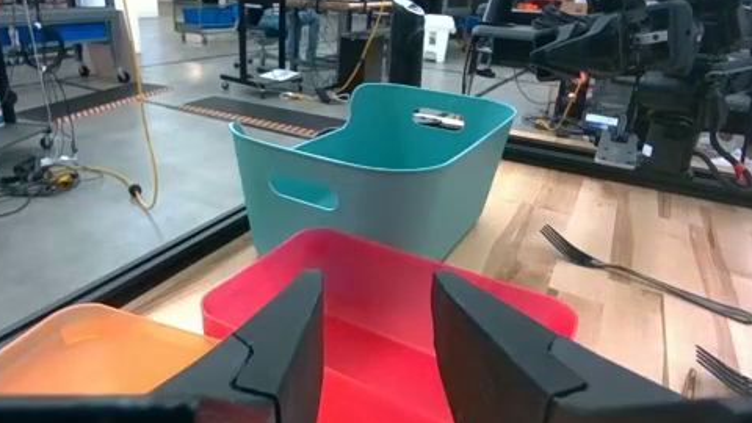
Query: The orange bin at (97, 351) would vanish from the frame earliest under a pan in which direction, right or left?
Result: right
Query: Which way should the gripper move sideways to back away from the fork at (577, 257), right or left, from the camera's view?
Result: left
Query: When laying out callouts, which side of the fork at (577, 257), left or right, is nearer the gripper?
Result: left
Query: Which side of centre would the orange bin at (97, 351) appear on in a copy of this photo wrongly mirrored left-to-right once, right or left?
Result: right
